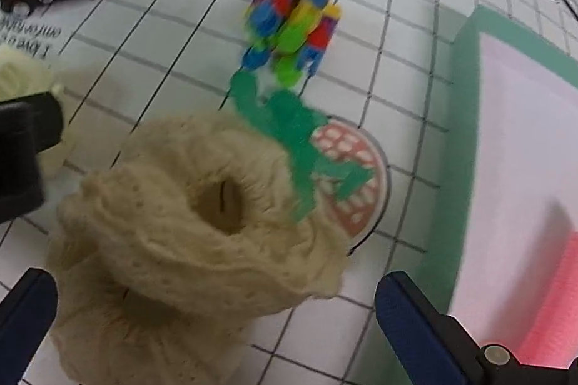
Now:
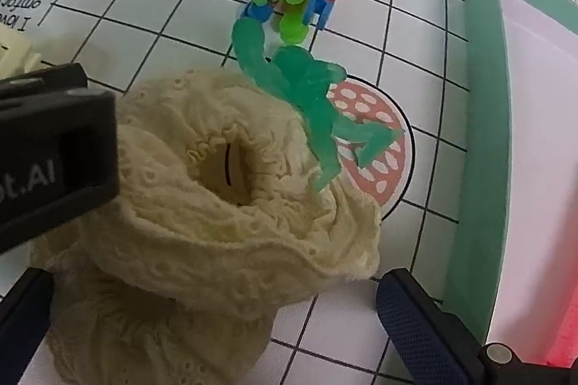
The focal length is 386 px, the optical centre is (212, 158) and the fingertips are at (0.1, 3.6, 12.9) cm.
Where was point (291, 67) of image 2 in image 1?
[282, 111]
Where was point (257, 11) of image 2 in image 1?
[256, 56]
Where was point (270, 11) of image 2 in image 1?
[268, 55]
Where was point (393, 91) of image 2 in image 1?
[375, 131]
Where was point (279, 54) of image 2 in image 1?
[274, 97]
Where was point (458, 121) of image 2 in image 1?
[434, 160]
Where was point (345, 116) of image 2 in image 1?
[328, 155]
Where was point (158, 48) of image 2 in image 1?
[167, 84]
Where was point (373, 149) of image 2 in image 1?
[351, 185]
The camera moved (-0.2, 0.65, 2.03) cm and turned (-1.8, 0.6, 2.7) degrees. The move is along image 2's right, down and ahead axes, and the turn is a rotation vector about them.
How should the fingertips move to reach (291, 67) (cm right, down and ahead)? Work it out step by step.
Same point in image 1: (282, 111)
Lens distortion: small
Without the rotation = (282, 111) rotated by (1.8, -0.6, -2.7) degrees = (276, 96)
Parallax in y = 96 - 67 = 29 px
Pixels from centre = 96 - 158 = -62 px
Depth = (focal length × move down - pixels from centre × move ahead) / parallax = (386 × 0.65 - (-62) × 2.03) / 29 = (250.9 - (-125.86)) / 29 = 376.76 / 29 = 13.0 cm
Right of the camera ≈ 2.8 cm
Down from the camera ≈ -3.2 cm
From the fingertips = (right, down, depth) - fingertips = (2.8, -3.2, 13.0) - (0.1, 3.6, 12.9) = (2.7, -6.8, 0.1) cm
Between the fingers? no
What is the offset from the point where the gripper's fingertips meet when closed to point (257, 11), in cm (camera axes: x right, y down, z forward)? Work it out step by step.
Same point in image 1: (256, 56)
Lens distortion: too large to triangulate
Estimated depth ≈ 14.2 cm
Right of the camera ≈ 1.8 cm
Down from the camera ≈ -5.7 cm
From the fingertips = (right, down, depth) - fingertips = (1.8, -5.7, 14.2) - (0.1, 3.6, 12.9) = (1.7, -9.3, 1.3) cm
Between the fingers? no
